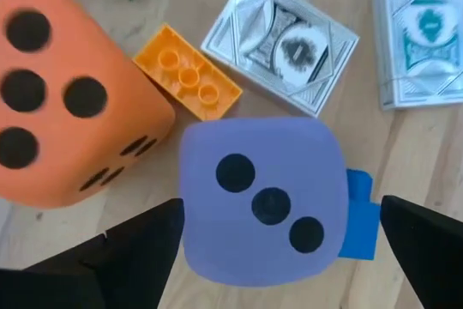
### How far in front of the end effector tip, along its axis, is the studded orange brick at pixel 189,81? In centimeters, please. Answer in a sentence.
Along where the gripper points, the separation between its tips and the studded orange brick at pixel 189,81 is 8.3 cm.

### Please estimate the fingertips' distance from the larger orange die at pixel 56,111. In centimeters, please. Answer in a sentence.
The distance separating the larger orange die at pixel 56,111 from the fingertips is 9.6 cm.

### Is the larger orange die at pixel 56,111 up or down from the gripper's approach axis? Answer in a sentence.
In gripper coordinates, pointing straight at the larger orange die at pixel 56,111 requires the gripper to move up.

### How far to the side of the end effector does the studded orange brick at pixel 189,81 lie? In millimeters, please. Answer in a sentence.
The lateral move that lines the hand up with the studded orange brick at pixel 189,81 is 51 mm to the left.

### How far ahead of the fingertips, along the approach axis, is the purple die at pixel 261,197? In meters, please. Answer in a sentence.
Depth-wise, along the approach, the purple die at pixel 261,197 lies in front of the fingers by 0.012 m.

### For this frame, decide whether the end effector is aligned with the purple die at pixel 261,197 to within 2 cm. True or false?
True

